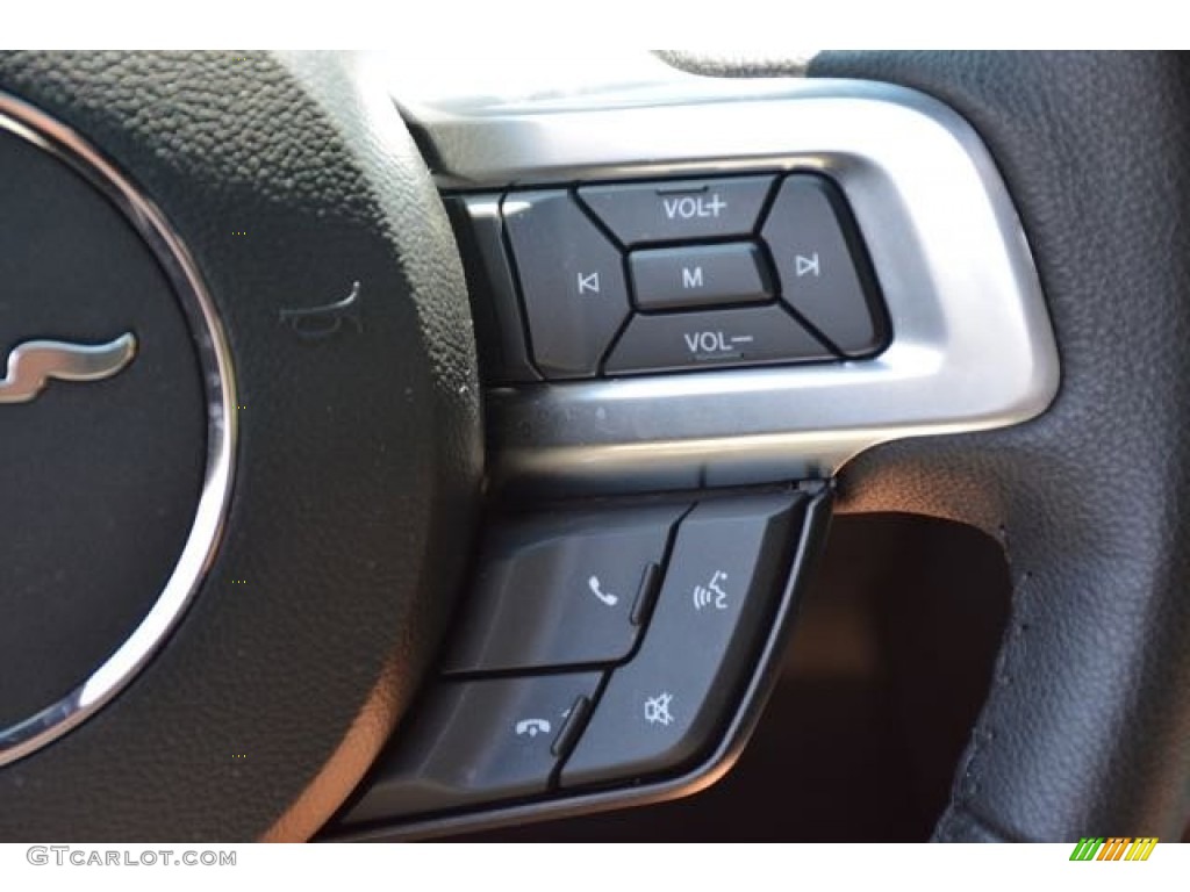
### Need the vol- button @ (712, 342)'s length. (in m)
About 0.036 metres.

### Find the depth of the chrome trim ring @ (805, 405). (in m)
About 0.367 metres.

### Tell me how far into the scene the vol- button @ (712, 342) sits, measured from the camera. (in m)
About 0.368 metres.

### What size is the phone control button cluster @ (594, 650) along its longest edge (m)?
About 0.092 metres.

